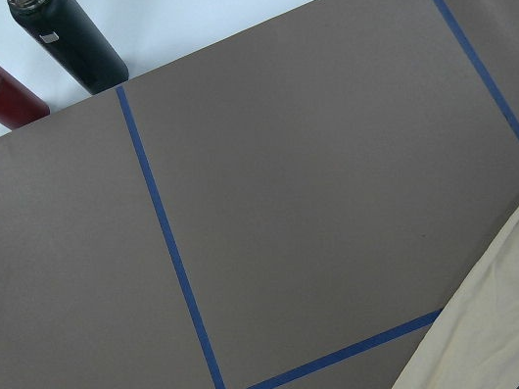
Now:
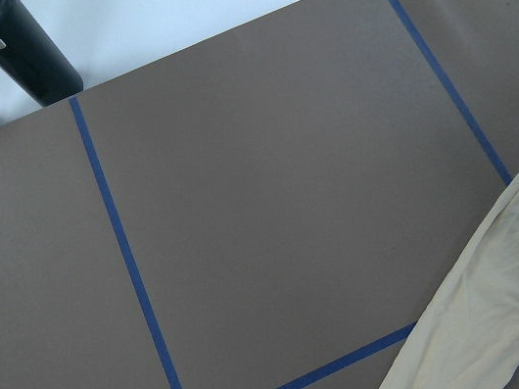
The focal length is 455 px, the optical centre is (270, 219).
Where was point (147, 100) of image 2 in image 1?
[188, 89]
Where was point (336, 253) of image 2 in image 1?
[366, 239]
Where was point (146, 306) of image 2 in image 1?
[184, 283]
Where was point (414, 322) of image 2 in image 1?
[441, 309]
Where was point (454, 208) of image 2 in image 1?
[486, 198]
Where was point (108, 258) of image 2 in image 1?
[150, 237]
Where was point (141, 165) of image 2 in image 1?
[182, 151]
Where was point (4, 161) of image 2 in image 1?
[57, 145]
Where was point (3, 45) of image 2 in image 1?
[56, 37]
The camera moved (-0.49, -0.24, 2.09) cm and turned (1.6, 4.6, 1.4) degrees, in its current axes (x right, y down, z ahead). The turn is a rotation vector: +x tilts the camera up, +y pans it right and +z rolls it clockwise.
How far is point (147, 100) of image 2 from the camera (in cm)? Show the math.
Same point in image 1: (188, 89)
Lens distortion: small
Without the rotation = (188, 89) rotated by (-1.6, -4.6, -1.4) degrees = (147, 103)
Shift in y = 103 - 100 = 3 px, too small to triangulate
Depth by eye ≈ 53.4 cm
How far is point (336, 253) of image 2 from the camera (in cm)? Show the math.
Same point in image 1: (366, 239)
Lens distortion: small
Without the rotation = (366, 239) rotated by (-1.6, -4.6, -1.4) degrees = (329, 250)
Shift in x = 329 - 336 = -7 px, too small to triangulate
Depth by eye ≈ 47.5 cm
